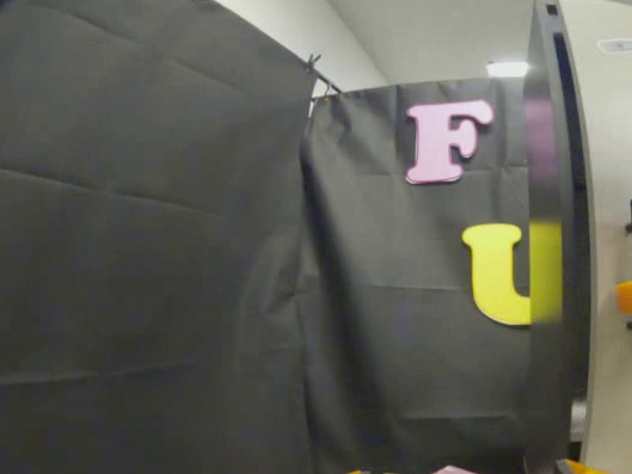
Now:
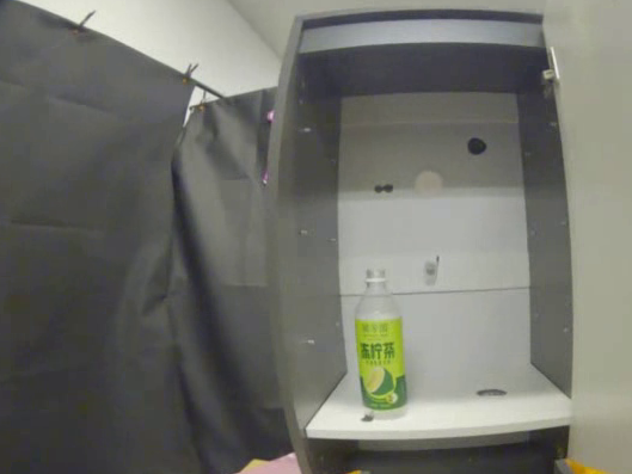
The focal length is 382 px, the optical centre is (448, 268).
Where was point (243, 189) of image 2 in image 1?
[383, 186]
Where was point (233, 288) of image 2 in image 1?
[377, 289]
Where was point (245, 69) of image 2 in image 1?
[356, 73]
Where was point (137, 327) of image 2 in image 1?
[261, 326]
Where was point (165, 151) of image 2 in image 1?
[292, 138]
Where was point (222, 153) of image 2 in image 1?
[357, 147]
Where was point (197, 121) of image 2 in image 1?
[324, 112]
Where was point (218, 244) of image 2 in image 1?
[359, 240]
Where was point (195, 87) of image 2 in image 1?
[317, 79]
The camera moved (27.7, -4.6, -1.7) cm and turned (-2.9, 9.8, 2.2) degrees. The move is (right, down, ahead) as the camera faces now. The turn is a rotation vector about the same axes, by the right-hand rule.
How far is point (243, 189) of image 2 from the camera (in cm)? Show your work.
Same point in image 1: (383, 186)
Lens distortion: too large to triangulate
Estimated depth ≈ 109.8 cm
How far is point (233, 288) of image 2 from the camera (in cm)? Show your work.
Same point in image 1: (377, 289)
Lens distortion: too large to triangulate
Estimated depth ≈ 102.8 cm
